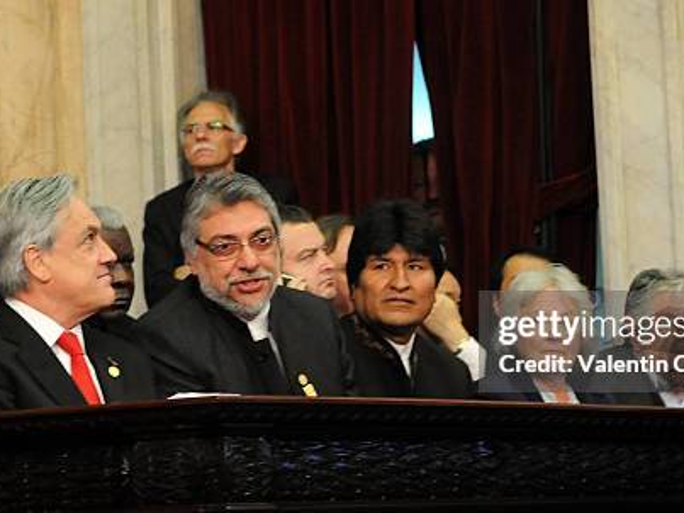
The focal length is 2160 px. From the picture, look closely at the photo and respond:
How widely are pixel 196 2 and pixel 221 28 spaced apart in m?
0.22

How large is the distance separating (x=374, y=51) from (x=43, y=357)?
4.18 metres

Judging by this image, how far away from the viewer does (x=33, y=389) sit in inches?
176

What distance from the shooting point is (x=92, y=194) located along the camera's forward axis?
8.77m

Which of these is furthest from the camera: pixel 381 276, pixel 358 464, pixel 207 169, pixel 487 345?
pixel 207 169

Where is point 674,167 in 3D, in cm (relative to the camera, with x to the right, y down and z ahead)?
(117, -31, 762)

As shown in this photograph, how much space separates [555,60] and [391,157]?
758 millimetres

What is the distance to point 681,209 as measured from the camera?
24.9 feet

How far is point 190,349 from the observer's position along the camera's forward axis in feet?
15.8

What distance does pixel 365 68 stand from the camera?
8515mm

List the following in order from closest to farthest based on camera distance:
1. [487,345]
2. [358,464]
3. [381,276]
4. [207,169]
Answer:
[358,464] < [487,345] < [381,276] < [207,169]

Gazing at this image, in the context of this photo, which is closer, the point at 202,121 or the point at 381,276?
the point at 381,276

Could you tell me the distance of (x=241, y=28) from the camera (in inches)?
345

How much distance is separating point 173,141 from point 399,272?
3.29 m

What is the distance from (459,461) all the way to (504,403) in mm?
129

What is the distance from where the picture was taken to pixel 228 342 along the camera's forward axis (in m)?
4.87

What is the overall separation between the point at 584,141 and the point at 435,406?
4.55 m

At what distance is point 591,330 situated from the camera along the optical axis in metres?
4.47

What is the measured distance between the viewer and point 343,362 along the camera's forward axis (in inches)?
202

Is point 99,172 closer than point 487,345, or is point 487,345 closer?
point 487,345

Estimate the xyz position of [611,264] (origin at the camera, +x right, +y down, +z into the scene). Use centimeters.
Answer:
(96, 3, 769)

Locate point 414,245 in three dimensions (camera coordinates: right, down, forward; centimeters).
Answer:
(19, -3, 558)
